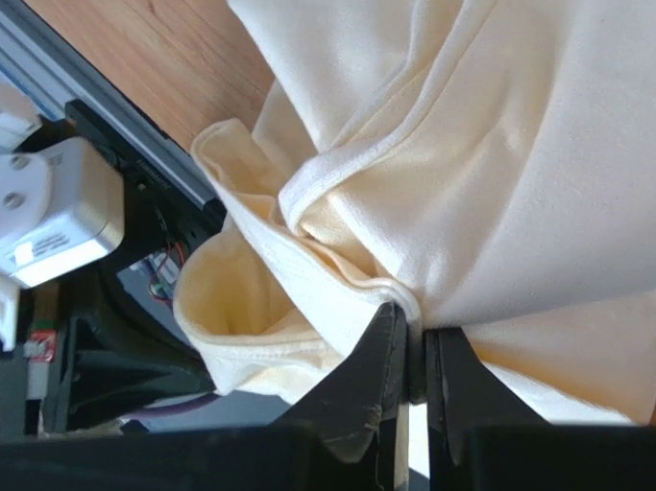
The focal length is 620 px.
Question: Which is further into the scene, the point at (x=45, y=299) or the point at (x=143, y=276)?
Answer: the point at (x=143, y=276)

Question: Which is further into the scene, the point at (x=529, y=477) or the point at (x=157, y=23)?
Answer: the point at (x=157, y=23)

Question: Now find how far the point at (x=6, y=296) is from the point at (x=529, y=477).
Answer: roughly 0.243 m

